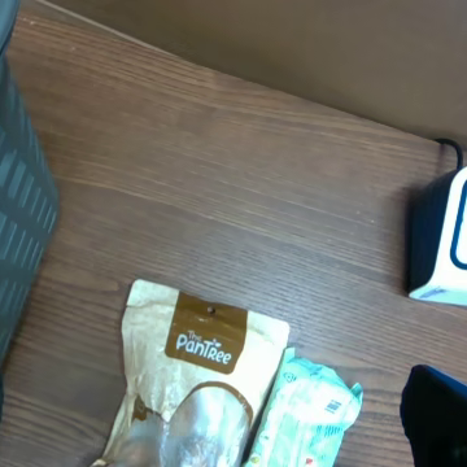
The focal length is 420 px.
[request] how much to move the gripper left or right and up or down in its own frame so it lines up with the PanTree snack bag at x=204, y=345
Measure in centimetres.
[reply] Right: 0.5 cm, then down: 17.7 cm
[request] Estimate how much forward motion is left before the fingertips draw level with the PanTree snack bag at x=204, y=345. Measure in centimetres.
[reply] 21.7 cm
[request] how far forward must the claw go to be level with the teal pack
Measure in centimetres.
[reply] 19.7 cm
